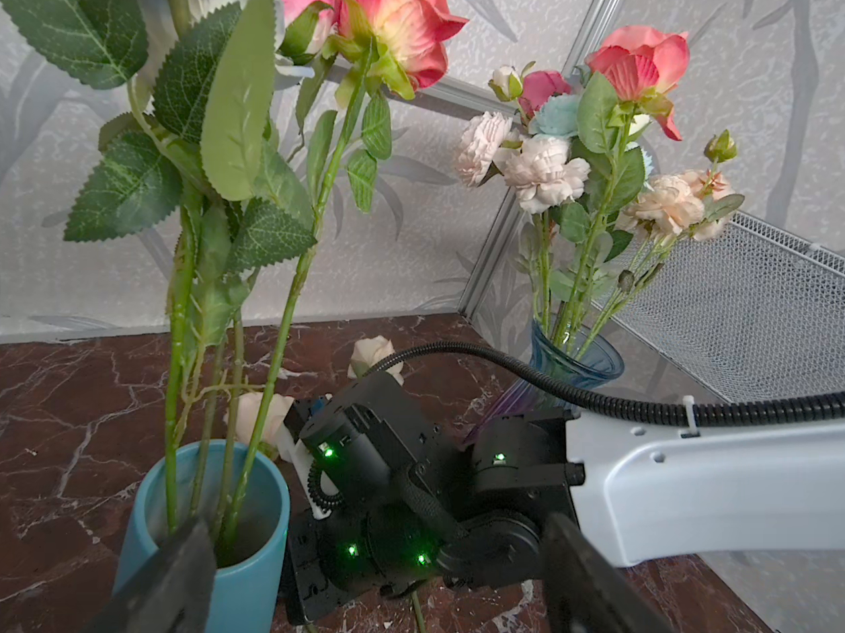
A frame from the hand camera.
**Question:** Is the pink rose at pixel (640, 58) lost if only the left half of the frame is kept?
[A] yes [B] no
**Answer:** A

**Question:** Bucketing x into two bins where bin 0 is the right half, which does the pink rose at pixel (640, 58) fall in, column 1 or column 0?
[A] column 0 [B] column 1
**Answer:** A

